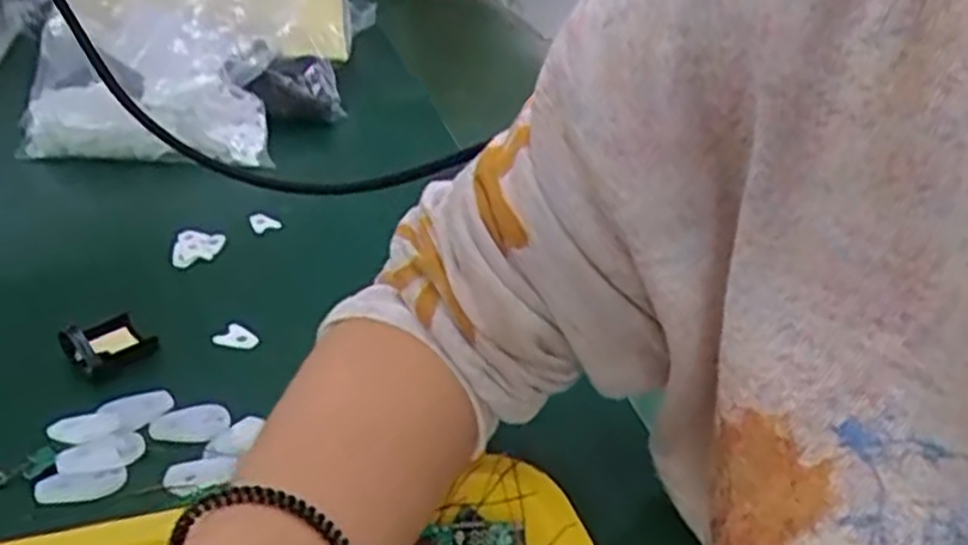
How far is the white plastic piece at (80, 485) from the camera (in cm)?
37.4
